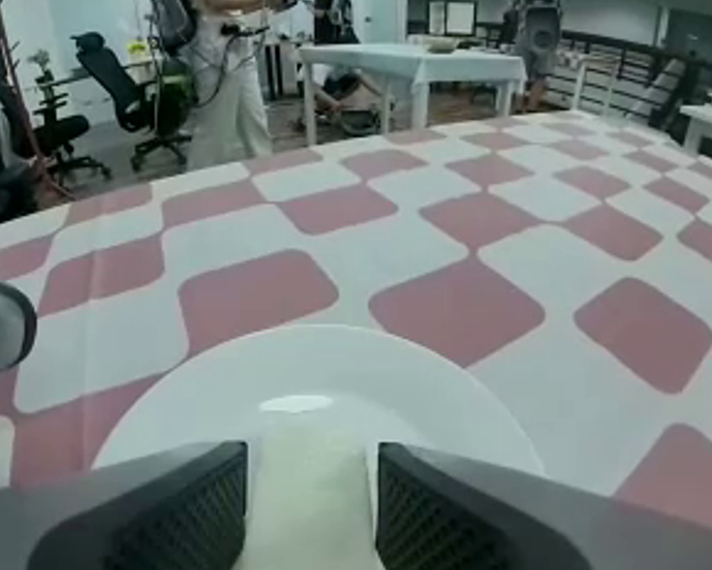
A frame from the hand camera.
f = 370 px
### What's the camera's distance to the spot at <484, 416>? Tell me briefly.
Close to 0.13 m.

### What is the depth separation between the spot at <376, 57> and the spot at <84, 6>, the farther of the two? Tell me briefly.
Close to 1.31 m.

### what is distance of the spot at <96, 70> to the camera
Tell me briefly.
Estimated at 2.07 m.

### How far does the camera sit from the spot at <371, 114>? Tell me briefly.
Its depth is about 3.11 m.

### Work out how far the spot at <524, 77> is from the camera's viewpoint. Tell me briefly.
1.85 m, roughly.

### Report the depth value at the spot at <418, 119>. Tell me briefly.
About 1.63 m.

